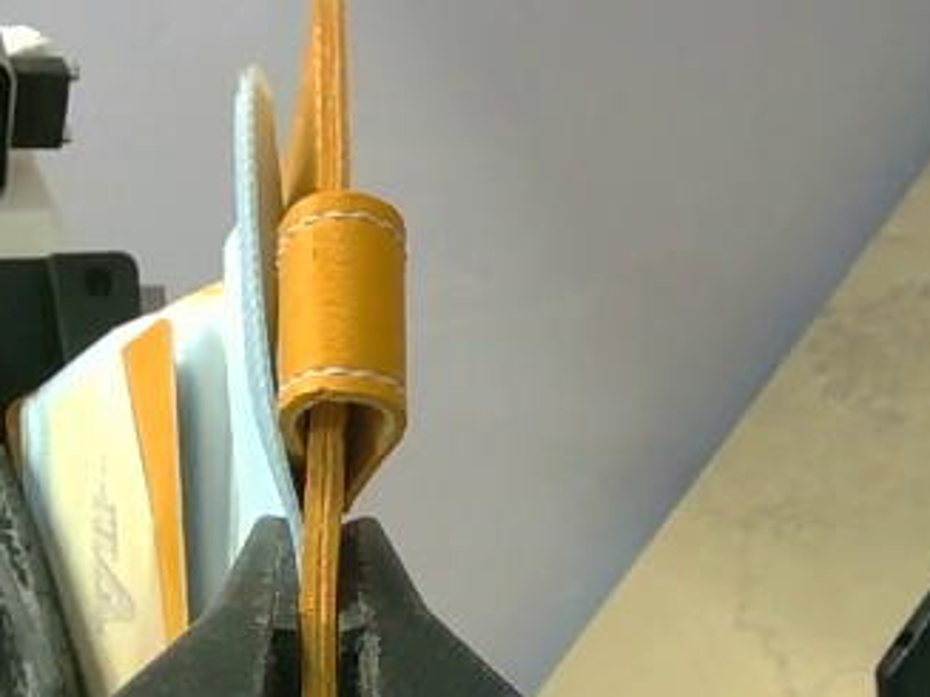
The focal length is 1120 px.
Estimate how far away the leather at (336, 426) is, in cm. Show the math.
Physical size ≈ 1.2 cm
Opposite edges: (282, 426), (402, 426)
Size in pixels = 402 - 282 = 120 px
Distance from the camera = focal length * physical size / size in pixels = 1120 * 1.2 / 120 = 11.2 cm
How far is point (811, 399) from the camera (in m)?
0.69
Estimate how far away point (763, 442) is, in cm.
70.2
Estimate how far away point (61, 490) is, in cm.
21.7
